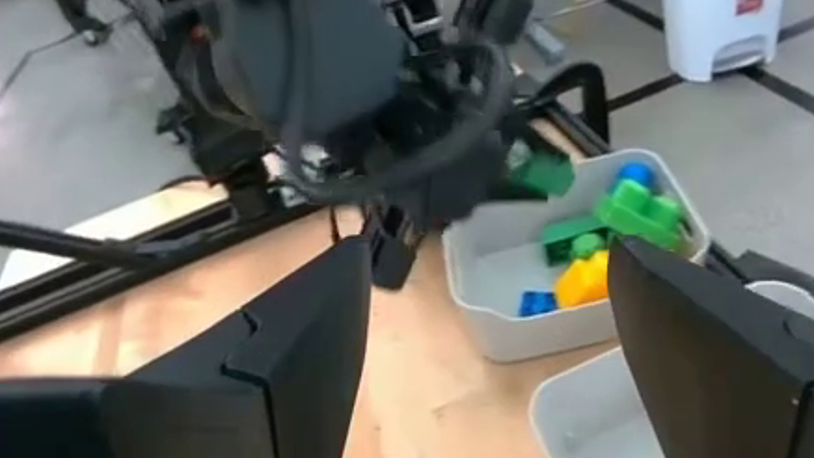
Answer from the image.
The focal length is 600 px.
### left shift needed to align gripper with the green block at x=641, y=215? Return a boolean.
false

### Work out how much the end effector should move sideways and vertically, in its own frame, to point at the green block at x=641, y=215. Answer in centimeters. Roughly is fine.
right: 16 cm, down: 16 cm

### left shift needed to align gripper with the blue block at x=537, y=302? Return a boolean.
false

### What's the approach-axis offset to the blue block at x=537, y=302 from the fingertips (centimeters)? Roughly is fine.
33 cm

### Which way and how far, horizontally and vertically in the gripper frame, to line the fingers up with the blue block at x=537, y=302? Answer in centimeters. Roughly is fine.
right: 8 cm, down: 23 cm

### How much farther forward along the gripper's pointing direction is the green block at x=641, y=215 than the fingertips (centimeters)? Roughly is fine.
34 cm

